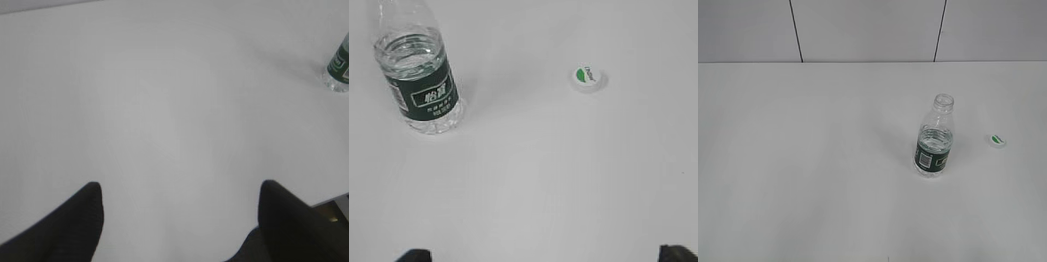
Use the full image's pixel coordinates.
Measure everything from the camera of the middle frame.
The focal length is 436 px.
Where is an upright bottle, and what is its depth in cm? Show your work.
Pixel: (422, 79)
Opposite edges: (381, 69), (445, 49)
Apparent size = √((445 − 381)² + (69 − 49)²) = 67 px
Real size ≈ 5.6 cm
Depth = focal length × real size / apparent size = 436 × 5.6 / 67 = 36.4 cm
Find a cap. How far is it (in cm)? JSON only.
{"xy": [588, 77], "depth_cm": 46.1}
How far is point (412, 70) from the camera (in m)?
0.37
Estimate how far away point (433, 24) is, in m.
0.37
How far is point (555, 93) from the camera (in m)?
0.47
